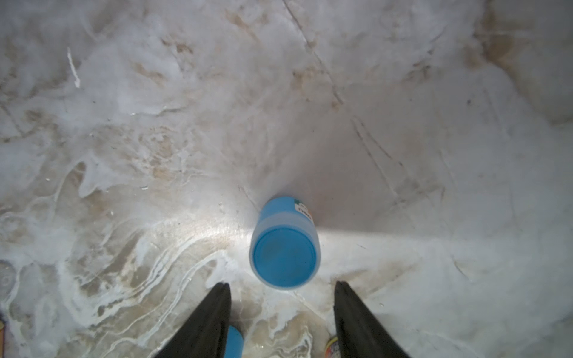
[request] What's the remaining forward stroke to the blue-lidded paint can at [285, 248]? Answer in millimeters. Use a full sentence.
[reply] Looking down the gripper's axis, the fingertips are behind the blue-lidded paint can at [285, 248] by 5 mm.
